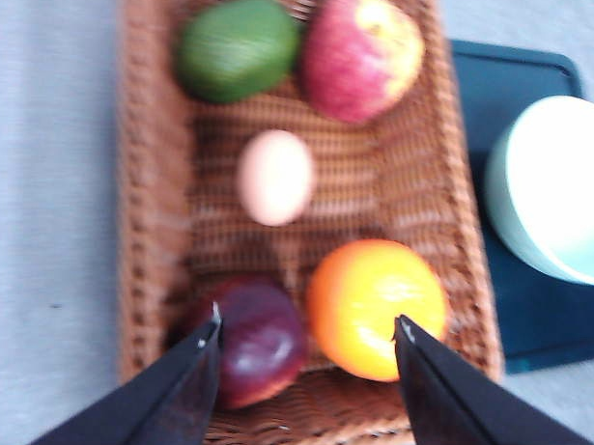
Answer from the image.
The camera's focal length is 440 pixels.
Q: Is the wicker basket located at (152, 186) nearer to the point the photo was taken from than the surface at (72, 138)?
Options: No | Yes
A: Yes
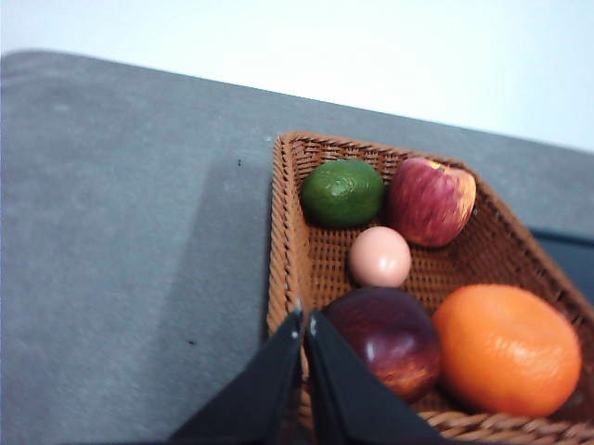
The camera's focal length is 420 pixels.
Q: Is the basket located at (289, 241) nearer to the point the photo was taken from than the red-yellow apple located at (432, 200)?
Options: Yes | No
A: Yes
